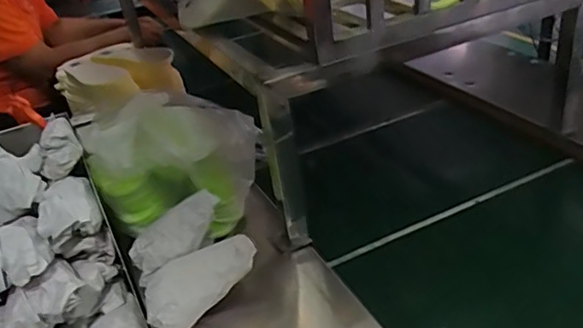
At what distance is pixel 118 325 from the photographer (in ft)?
2.290

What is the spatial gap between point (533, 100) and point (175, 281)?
1.072m

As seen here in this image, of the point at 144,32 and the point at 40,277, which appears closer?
the point at 40,277

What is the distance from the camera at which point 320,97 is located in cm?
102.7

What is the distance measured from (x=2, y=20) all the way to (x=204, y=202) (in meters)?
1.136

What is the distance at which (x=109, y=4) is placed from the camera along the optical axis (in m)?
2.219

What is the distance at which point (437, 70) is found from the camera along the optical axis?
1185 millimetres

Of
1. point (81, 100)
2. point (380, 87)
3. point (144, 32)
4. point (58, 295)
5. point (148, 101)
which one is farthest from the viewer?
point (144, 32)

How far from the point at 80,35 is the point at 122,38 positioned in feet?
0.722

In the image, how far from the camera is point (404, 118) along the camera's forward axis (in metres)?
1.131

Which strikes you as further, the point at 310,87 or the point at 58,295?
the point at 310,87

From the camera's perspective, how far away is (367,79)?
103.5cm

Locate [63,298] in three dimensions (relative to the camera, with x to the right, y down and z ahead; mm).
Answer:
(-261, 154, 632)

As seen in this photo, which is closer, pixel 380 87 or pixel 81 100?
pixel 380 87

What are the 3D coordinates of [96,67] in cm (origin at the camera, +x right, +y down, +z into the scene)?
(-44.2, -21.7, 124.6)

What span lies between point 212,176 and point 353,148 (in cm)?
40.3

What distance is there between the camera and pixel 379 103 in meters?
1.090

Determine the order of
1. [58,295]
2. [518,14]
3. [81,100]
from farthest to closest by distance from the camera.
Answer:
1. [81,100]
2. [518,14]
3. [58,295]

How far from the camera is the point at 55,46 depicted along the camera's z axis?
1.759m

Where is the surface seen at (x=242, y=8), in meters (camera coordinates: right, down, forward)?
(-0.075, -0.238, 0.842)

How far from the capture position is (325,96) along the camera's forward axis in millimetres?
1026

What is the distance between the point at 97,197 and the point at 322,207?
546 mm

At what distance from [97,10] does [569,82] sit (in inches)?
72.03
